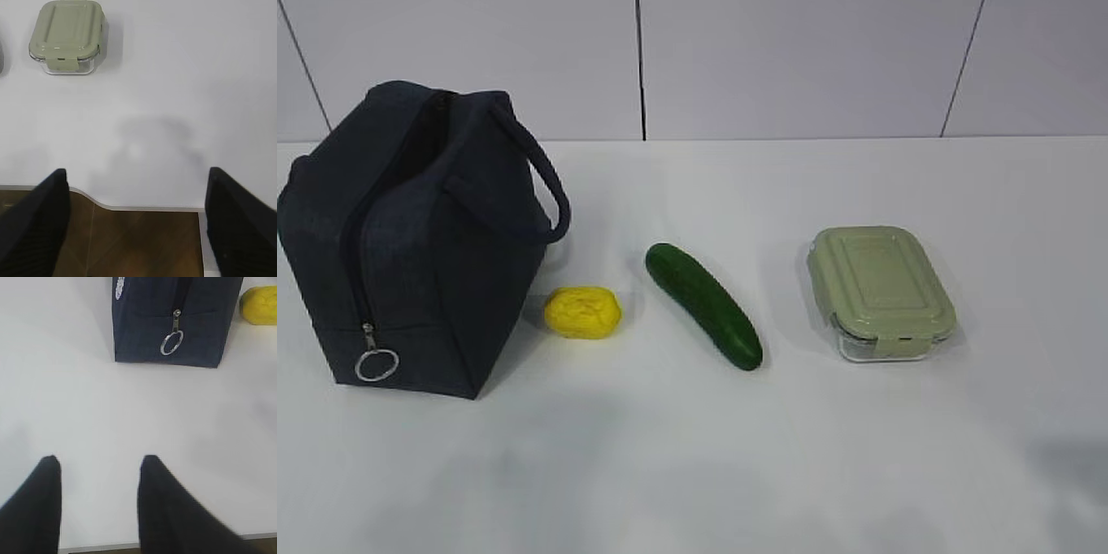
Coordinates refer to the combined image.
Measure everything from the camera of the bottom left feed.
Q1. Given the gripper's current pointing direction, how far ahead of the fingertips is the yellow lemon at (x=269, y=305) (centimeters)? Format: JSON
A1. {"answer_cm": 39}

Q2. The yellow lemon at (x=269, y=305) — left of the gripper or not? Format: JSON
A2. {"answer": false}

